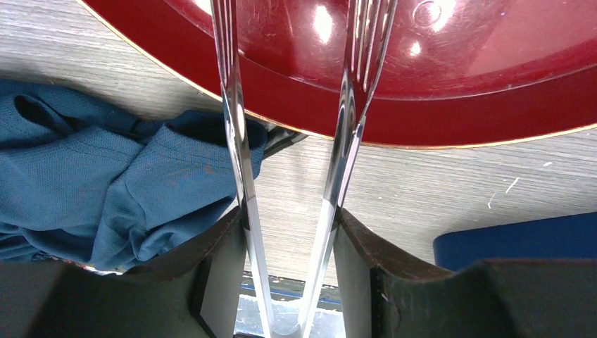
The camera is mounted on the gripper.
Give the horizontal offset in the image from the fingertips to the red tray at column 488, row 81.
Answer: That's 3.6 in to the right.
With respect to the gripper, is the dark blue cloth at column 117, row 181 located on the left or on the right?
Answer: From what I can see, left.
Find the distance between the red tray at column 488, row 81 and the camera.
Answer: It's 5.5 in away.
